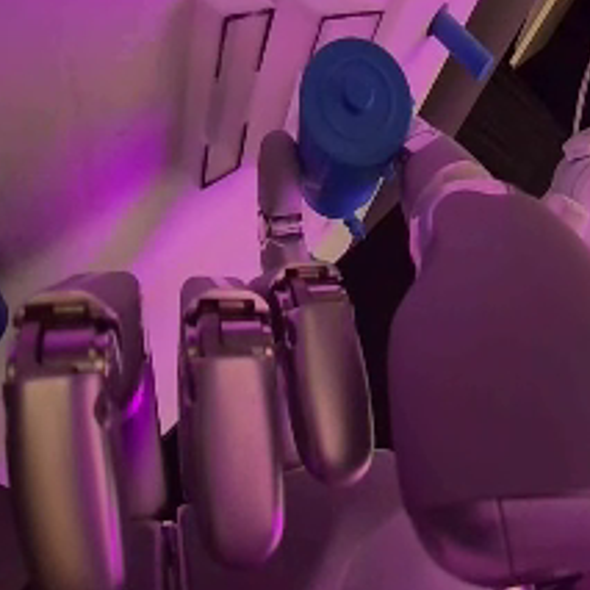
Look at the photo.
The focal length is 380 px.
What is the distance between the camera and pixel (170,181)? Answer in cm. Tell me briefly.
Pixel (170,181) has a depth from the camera of 13.2 cm.
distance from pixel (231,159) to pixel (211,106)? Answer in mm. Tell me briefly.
Measured point to point, pixel (231,159) and pixel (211,106) are 25 mm apart.
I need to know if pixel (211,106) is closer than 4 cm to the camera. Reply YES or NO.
NO
